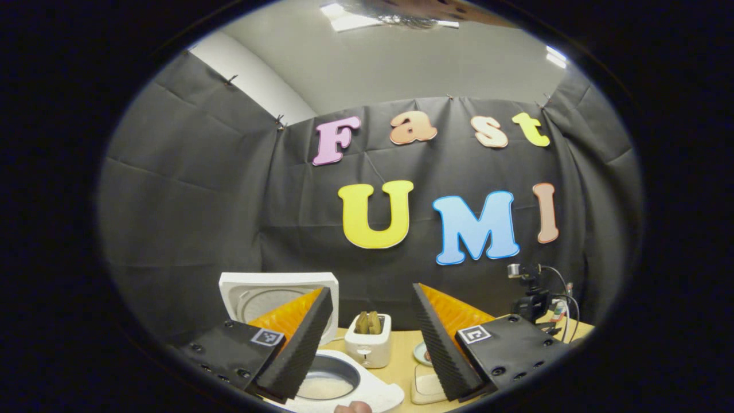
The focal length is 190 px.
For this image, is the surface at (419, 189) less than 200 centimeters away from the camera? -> yes
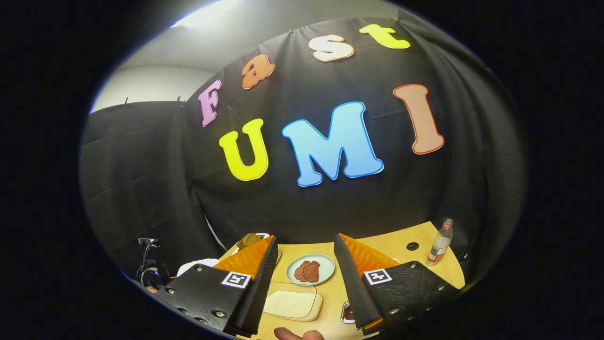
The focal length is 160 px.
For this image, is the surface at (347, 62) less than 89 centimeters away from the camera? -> yes
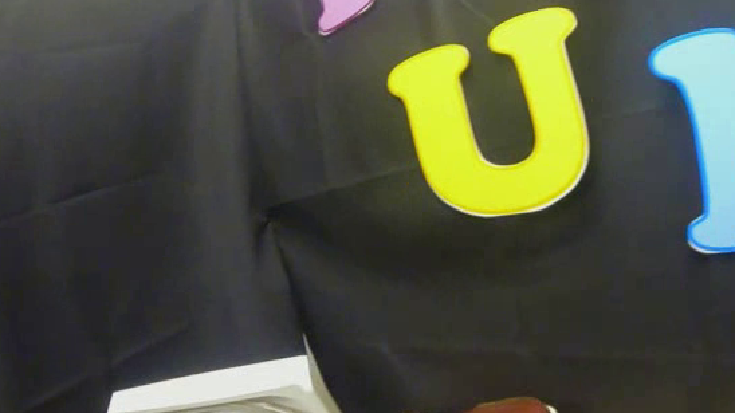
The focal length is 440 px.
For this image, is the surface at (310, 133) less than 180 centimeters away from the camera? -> yes
